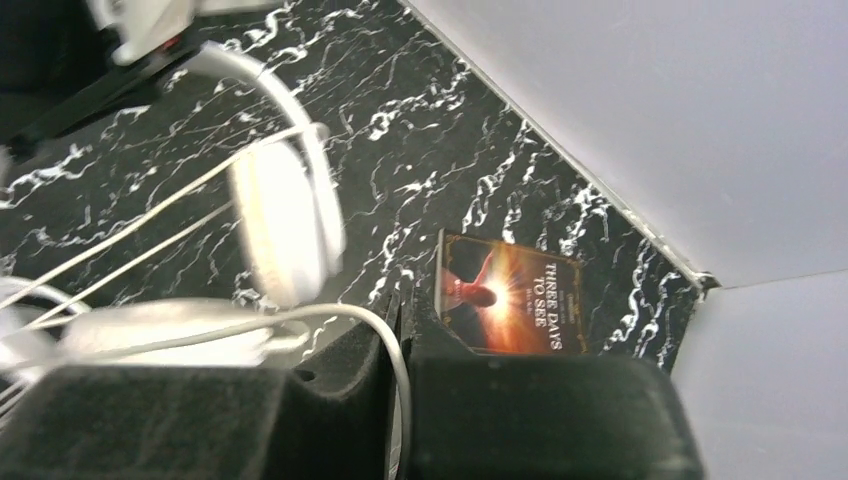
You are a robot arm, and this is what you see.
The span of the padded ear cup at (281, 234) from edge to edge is 4 cm.
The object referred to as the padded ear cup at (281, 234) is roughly 8 cm long.
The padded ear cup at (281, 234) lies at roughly 20 cm from the camera.
